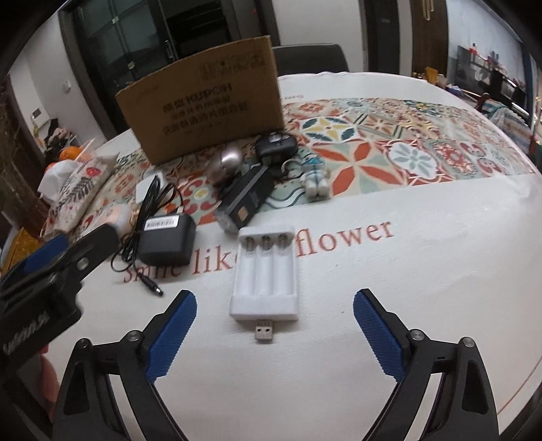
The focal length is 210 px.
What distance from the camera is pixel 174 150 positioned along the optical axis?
27.8cm

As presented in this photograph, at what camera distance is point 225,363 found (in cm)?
12.4

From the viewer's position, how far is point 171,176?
271 mm

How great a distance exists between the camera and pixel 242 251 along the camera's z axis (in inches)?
6.55

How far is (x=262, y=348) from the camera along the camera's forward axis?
0.128 metres

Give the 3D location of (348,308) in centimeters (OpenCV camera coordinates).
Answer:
(5.2, 5.3, 13.4)

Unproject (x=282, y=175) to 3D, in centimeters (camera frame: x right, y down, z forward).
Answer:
(0.9, -6.3, 21.8)

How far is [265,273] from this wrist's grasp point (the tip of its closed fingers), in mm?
26

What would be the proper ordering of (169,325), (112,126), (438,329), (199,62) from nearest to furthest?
(169,325), (438,329), (199,62), (112,126)

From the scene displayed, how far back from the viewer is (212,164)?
209mm

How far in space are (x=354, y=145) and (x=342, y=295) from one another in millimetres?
197

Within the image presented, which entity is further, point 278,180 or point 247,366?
point 278,180

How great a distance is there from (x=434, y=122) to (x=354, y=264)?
0.367m

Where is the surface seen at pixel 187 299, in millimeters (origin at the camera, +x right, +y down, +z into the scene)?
(-47, 36, 103)

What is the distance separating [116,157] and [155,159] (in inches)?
7.17

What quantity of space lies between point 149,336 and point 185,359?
0.082 meters

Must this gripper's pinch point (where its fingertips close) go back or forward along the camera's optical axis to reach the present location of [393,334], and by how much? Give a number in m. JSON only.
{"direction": "back", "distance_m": 0.061}

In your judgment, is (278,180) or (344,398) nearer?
(344,398)

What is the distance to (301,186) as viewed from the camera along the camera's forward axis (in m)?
0.210

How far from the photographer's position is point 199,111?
9.38 inches

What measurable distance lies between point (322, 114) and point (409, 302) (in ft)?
1.036

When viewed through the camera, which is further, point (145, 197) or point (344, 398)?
point (145, 197)

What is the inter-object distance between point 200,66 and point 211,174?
147 mm

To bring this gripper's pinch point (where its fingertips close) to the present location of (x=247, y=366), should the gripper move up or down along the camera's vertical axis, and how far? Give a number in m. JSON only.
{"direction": "down", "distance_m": 0.054}

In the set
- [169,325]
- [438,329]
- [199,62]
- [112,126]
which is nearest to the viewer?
[169,325]

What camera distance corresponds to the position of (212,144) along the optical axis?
0.287m

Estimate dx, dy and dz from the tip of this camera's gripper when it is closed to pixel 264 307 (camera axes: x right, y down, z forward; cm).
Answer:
(-0.8, 1.1, 0.2)
